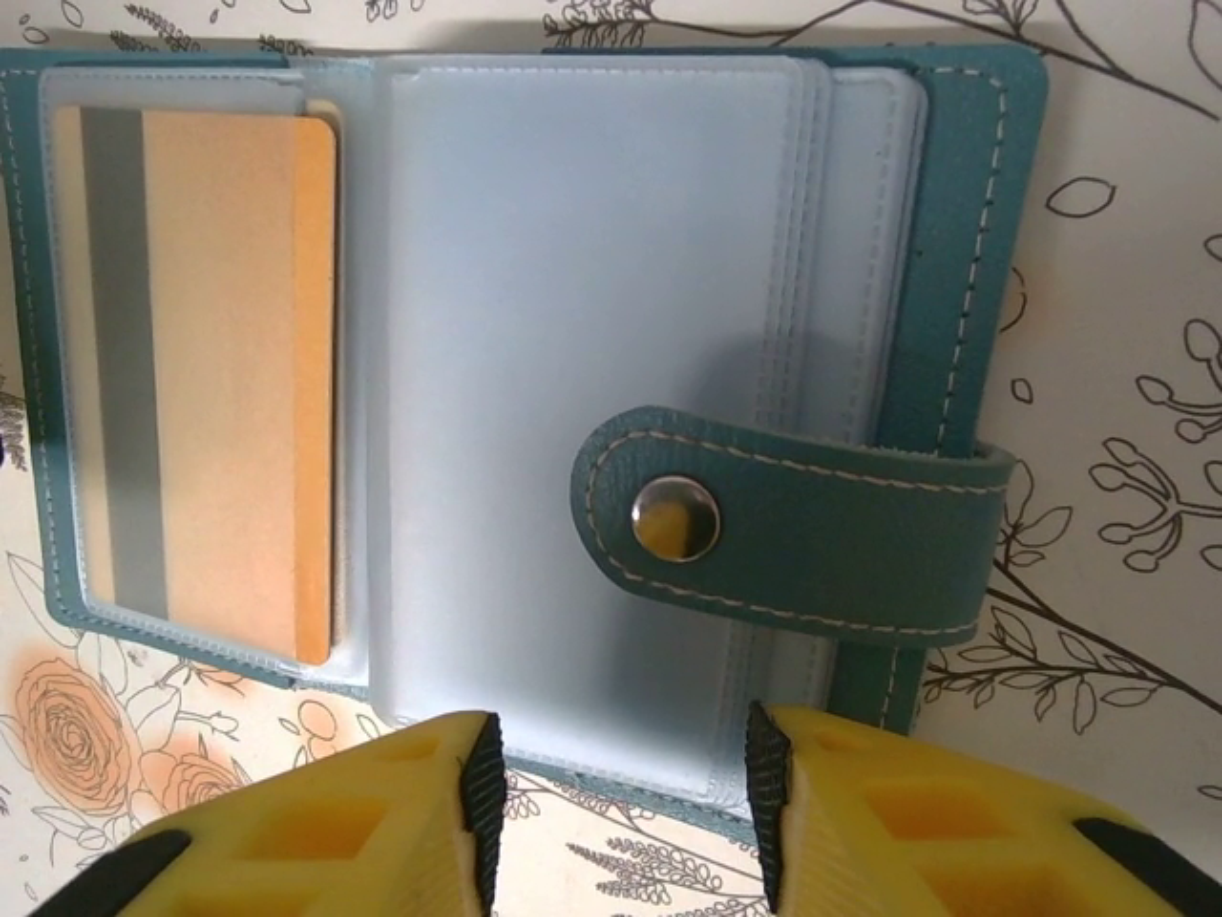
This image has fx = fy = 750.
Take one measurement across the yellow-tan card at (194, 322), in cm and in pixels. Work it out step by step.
Real size ≈ 8.6 cm
Edges: (194, 113), (194, 627)
Size in pixels = 627 - 113 = 514 px
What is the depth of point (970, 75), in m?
0.078
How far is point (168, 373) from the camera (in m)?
0.120
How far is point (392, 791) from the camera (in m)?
0.070
